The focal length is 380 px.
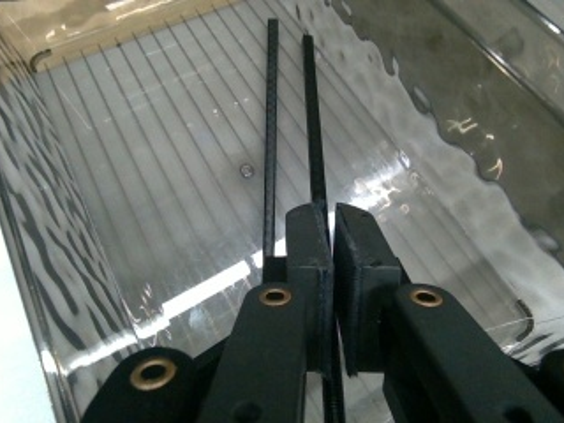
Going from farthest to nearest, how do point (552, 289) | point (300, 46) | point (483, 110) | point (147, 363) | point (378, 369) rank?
point (300, 46)
point (552, 289)
point (483, 110)
point (378, 369)
point (147, 363)

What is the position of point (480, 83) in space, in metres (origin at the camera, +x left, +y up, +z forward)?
(-0.071, 0.046, 0.134)

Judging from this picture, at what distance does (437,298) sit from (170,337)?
0.125m

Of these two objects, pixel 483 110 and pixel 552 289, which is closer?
pixel 483 110

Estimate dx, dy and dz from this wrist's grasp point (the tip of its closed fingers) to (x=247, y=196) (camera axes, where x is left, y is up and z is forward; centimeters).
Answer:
(2.9, 1.5, 7.3)

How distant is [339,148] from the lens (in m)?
0.197

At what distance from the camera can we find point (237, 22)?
234 mm

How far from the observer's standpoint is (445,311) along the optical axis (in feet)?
0.211

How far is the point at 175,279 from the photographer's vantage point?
0.171 metres

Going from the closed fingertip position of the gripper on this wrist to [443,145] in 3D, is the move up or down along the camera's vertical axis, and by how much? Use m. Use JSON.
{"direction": "up", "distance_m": 0.037}

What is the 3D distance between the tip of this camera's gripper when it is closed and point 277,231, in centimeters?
6.8

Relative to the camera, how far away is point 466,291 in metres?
0.169

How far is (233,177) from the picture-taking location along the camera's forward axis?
0.190 meters

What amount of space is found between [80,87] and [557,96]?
0.229m

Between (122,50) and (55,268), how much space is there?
16.1cm

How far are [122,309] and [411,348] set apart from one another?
0.136 meters

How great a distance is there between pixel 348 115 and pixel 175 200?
0.100 metres

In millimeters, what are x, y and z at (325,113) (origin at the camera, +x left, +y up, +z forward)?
(-23, 53, 206)

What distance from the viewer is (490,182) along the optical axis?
0.153 metres

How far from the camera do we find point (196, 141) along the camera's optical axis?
199 millimetres

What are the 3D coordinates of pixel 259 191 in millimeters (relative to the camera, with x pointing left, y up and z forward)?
(11, 10, 188)

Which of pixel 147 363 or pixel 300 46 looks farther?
pixel 300 46

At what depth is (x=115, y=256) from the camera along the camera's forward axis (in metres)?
0.175

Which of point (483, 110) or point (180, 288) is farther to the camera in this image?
point (180, 288)

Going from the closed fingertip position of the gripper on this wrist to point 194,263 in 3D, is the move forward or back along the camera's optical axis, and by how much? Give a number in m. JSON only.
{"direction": "forward", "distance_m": 0.060}

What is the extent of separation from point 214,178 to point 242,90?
0.056 meters

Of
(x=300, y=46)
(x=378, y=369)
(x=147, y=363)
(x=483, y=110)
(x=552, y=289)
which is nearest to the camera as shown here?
(x=147, y=363)
